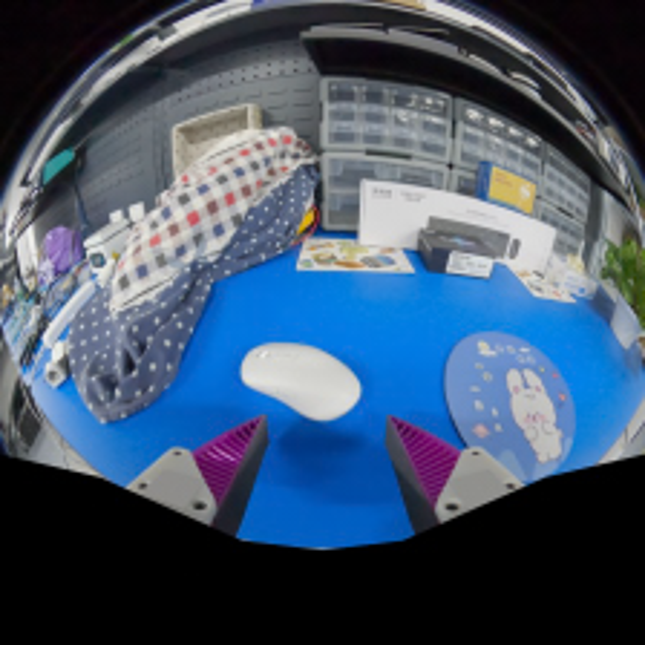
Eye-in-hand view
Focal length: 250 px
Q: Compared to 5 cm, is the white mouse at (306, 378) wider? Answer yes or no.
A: yes
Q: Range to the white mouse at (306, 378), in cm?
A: approx. 22.4 cm
